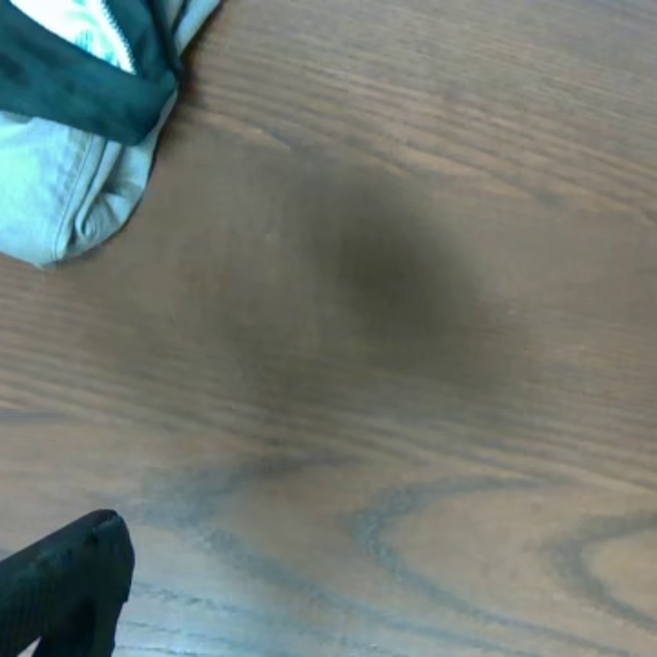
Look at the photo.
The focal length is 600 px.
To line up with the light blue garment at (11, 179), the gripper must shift left.
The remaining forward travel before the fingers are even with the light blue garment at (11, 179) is 21 cm.
